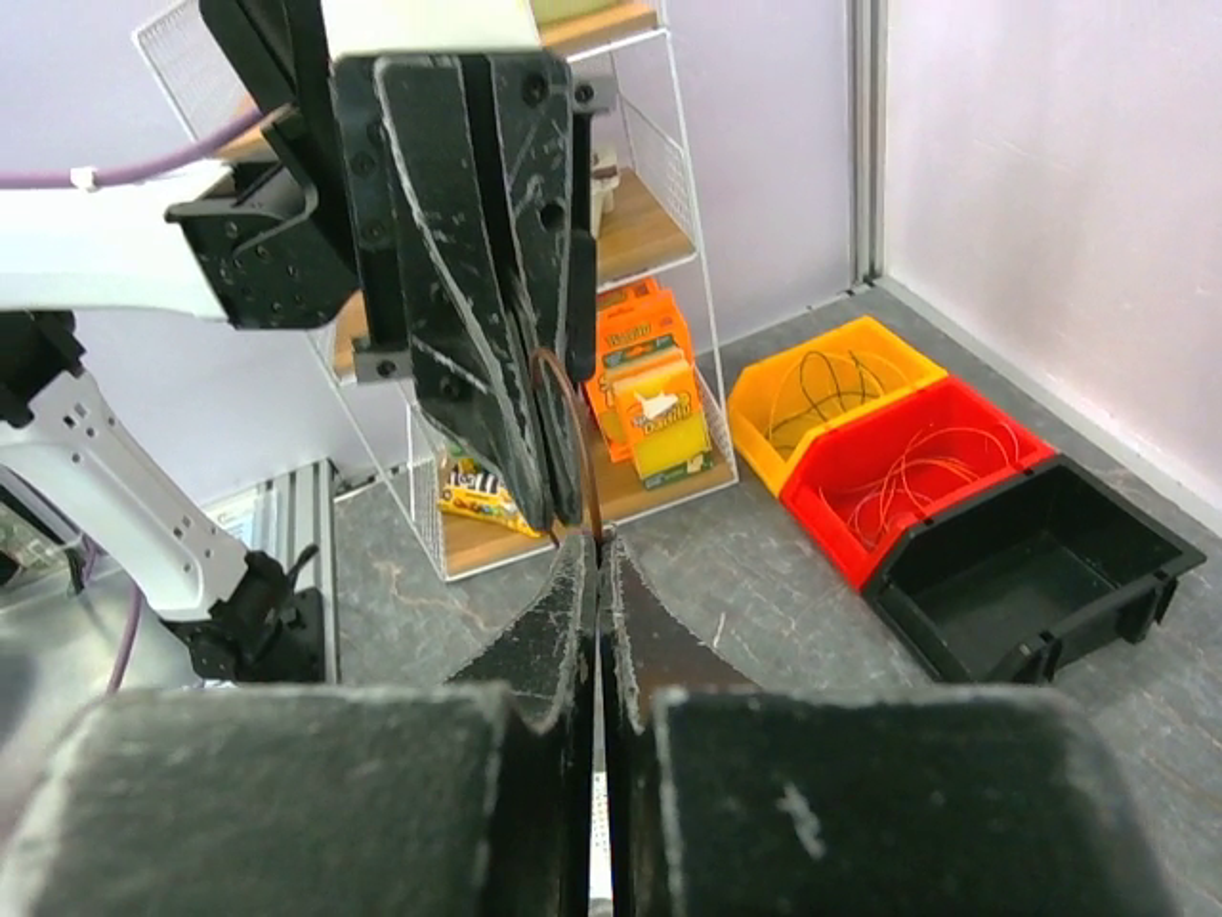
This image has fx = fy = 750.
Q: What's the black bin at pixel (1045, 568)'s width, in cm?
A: About 12.7cm
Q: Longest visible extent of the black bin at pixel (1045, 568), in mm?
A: About 182mm
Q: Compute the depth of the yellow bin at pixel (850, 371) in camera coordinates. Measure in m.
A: About 0.736m
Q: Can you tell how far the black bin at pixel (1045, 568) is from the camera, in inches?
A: About 22.9in
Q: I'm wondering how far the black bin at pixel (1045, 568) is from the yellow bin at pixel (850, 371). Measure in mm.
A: About 254mm
